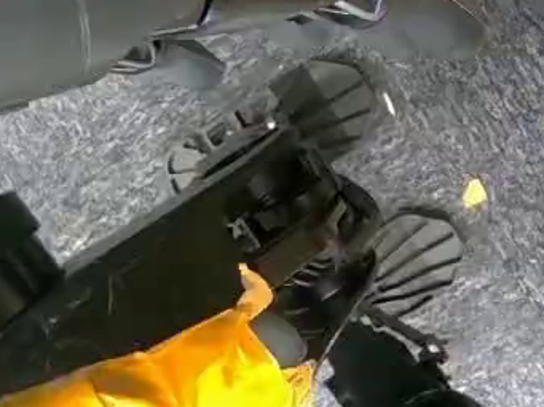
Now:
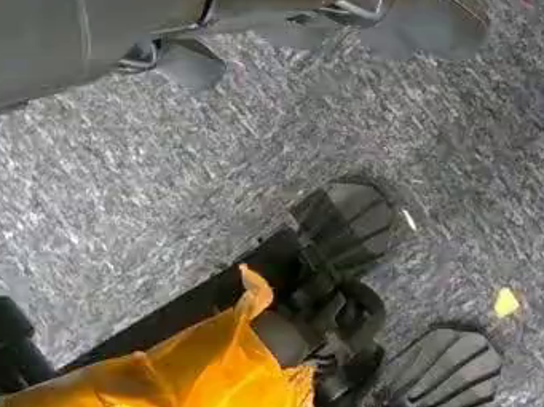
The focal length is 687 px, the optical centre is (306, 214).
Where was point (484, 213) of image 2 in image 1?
[464, 103]
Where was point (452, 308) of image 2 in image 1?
[421, 195]
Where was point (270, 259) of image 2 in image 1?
[274, 160]
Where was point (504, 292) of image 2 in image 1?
[474, 183]
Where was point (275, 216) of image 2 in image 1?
[253, 90]
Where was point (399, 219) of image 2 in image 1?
[379, 102]
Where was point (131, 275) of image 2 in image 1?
[100, 138]
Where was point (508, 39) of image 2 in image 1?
out of view
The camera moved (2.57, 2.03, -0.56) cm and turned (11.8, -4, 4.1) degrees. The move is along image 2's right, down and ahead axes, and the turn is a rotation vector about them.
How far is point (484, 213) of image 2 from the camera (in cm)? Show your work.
Match in image 1: (464, 103)
Lens distortion: small
Corrected for the turn = (464, 103) rotated by (-11.8, 4, -4.1) degrees = (510, 232)
Disparity in x = 510 - 484 = 26 px
Pixels from centre = 510 - 306 = 204 px
Depth = (focal length × move right - pixels from centre × move ahead) / disparity = (687 × 2.57 - 204 × (-0.56)) / 26 = (1765.59 - (-114.24)) / 26 = 1879.83 / 26 = 72.3 cm
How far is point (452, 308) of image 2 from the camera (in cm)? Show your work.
Match in image 1: (421, 195)
Lens distortion: small
Corrected for the turn = (421, 195) rotated by (-11.8, 4, -4.1) degrees = (477, 328)
Disparity in x = 477 - 452 = 25 px
Pixels from centre = 477 - 306 = 171 px
Depth = (focal length × move right - pixels from centre × move ahead) / disparity = (687 × 2.57 - 171 × (-0.56)) / 25 = (1765.59 - (-95.76)) / 25 = 1861.35 / 25 = 74.5 cm
